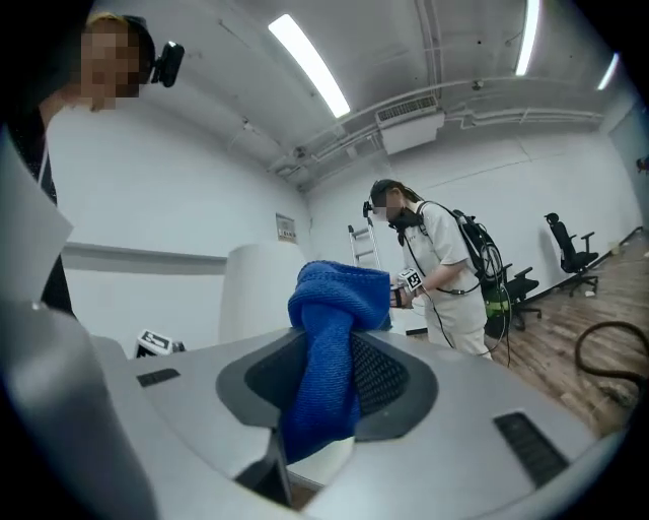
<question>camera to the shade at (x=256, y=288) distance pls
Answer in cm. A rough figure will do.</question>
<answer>20 centimetres</answer>
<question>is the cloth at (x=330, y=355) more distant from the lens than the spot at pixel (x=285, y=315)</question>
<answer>No</answer>
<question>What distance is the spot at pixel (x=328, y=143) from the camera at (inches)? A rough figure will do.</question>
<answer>89 inches</answer>
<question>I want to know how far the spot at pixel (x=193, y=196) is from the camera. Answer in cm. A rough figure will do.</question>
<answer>121 centimetres</answer>
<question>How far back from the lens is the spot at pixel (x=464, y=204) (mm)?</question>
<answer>1785 millimetres</answer>
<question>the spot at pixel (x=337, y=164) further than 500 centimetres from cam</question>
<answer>No</answer>
